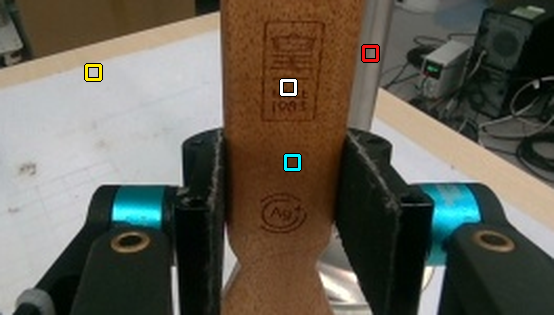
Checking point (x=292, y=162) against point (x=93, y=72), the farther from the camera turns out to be point (x=93, y=72).
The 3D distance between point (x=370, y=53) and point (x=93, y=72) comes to forty-two centimetres.
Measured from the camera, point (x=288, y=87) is nine centimetres away.
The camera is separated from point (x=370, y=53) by twenty-six centimetres.
